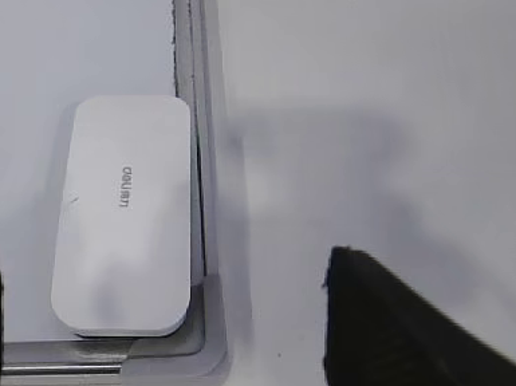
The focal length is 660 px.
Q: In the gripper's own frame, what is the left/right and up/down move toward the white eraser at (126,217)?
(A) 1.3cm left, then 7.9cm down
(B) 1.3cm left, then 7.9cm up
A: (A)
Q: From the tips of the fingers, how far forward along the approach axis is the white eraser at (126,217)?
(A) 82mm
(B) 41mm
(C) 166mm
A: (C)
